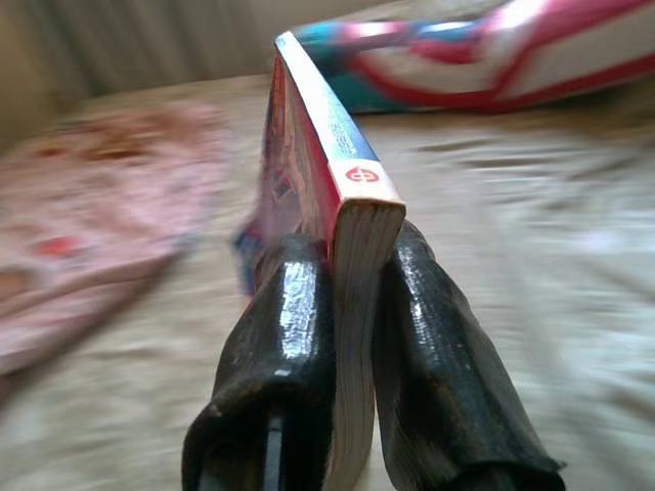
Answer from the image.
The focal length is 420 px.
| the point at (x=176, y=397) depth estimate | 423 millimeters. |
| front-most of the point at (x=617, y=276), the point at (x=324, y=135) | The point at (x=324, y=135). |
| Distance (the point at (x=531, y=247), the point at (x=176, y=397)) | 434 millimeters. |
